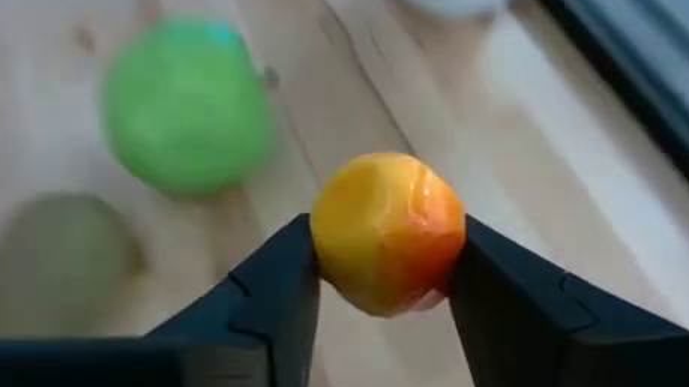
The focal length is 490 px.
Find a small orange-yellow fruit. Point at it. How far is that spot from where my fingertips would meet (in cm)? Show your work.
Where the fingertips would meet: at (392, 239), depth ~ 10.9 cm
Small orange-yellow fruit: at (389, 210), depth ~ 8.9 cm
Forward = object depth - fingertip depth = 8.9 - 10.9 = -2.0 cm
Right of the fingertips ~ -0.2 cm
Down from the fingertips ~ -0.9 cm
Total distance = sqrt(forward**2 + right**2 + down**2) = sqrt((-2.0)**2 + (-0.2)**2 + (-0.9)**2) = 2.2 cm
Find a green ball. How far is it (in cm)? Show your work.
Pixel: (186, 114)
Edges: (157, 25), (208, 190)
Apparent size = sqrt((208 - 157)**2 + (190 - 25)**2) = 173 px
True size ~ 7.5 cm
Distance = focal length * true size / apparent size = 490 * 7.5 / 173 = 21.2 cm
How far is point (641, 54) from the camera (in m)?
0.283
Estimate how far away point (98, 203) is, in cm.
20.5
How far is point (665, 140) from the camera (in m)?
0.266
